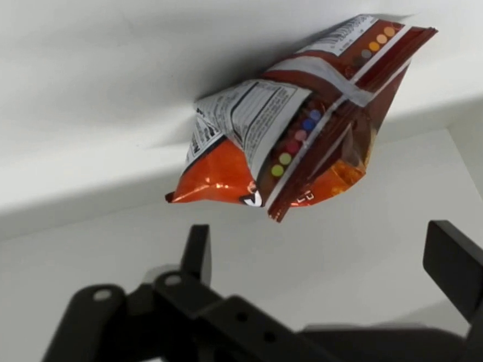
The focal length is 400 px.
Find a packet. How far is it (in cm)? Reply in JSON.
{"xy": [297, 125], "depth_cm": 18.4}
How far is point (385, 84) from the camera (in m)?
0.20
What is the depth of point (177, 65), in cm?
20.7
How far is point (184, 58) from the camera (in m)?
0.20
